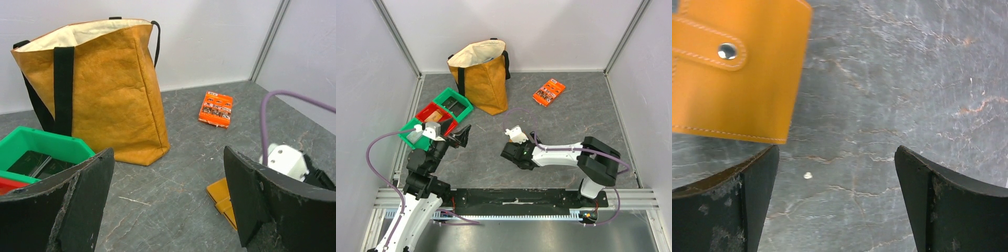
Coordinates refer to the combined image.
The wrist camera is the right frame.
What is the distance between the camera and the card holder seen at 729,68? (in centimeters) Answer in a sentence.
Seen from the camera, the card holder seen at 729,68 lies at a depth of 12.3 cm.
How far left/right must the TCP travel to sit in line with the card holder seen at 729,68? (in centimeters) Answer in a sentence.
The side-to-side move that centers the gripper on the card holder seen at 729,68 is 6.3 cm to the left.
